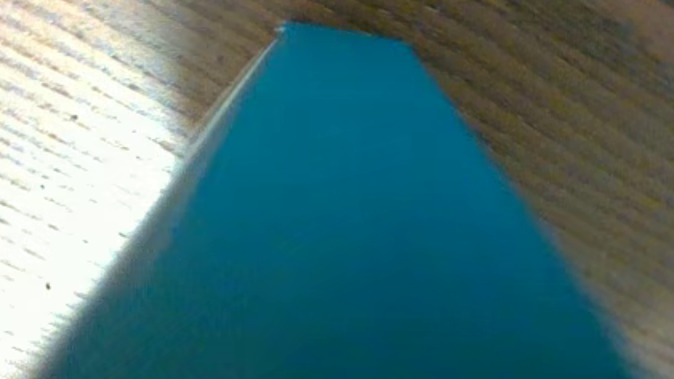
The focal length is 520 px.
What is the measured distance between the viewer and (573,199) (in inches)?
3.77

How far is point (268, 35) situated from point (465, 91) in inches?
1.34

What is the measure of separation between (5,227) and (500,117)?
97 millimetres

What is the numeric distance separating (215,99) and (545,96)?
56mm

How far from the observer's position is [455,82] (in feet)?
0.288

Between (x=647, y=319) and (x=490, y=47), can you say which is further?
(x=647, y=319)

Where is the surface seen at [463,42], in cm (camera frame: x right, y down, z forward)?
(2.0, -2.4, 8.5)

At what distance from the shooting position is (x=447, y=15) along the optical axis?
8.3cm

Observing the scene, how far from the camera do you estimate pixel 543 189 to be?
9.5 cm

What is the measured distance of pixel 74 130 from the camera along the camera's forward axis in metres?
0.092

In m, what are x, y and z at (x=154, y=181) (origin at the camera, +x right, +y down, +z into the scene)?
(-0.034, -0.001, 0.096)

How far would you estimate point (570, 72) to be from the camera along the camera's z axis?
87 millimetres

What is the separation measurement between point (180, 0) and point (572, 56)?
6.4cm

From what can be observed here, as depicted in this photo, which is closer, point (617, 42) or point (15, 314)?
point (617, 42)

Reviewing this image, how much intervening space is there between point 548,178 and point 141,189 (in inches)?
2.93

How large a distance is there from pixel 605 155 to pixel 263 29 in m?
0.063

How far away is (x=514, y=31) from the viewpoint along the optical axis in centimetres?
8.4

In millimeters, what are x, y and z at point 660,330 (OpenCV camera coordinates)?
(65, 28, 107)

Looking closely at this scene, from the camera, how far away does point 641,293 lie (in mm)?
104

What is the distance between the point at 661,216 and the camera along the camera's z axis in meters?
0.097
